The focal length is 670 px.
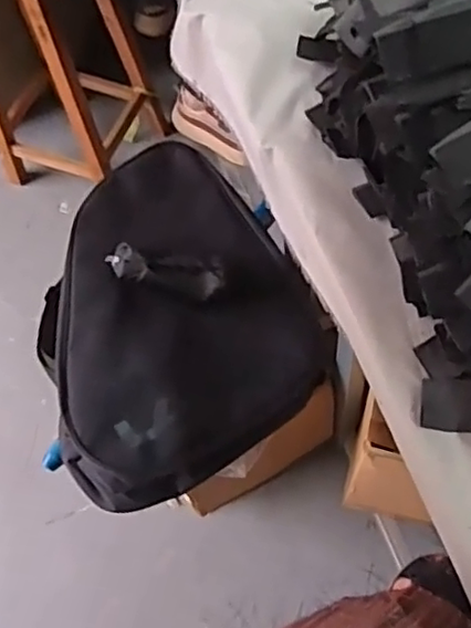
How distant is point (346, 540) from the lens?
48.41 inches

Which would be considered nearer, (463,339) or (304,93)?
(463,339)

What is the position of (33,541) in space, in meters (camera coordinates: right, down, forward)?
(-0.375, 0.438, 1.299)

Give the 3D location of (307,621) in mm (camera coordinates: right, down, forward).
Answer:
(66, 284, 580)

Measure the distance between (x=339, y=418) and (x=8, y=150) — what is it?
39.05 inches

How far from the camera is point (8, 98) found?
61.29 inches

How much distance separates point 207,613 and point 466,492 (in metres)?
0.85

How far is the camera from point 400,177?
56.3 cm

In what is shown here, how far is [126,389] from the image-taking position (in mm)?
917

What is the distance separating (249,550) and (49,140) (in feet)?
3.35

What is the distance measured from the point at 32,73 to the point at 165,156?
24.65 inches

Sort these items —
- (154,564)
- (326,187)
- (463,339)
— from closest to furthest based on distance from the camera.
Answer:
(463,339), (326,187), (154,564)

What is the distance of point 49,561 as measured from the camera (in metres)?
1.29

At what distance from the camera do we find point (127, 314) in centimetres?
103.8

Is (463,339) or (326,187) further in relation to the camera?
(326,187)

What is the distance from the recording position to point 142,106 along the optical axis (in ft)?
5.46

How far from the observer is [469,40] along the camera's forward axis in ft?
1.71

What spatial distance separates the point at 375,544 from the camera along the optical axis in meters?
1.21

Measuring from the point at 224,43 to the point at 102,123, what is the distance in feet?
3.02

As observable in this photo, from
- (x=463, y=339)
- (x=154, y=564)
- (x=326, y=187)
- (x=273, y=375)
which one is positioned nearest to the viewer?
(x=463, y=339)

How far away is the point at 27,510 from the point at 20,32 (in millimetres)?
945

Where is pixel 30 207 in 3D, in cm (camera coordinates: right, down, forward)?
(-44.8, -22.8, 164.3)
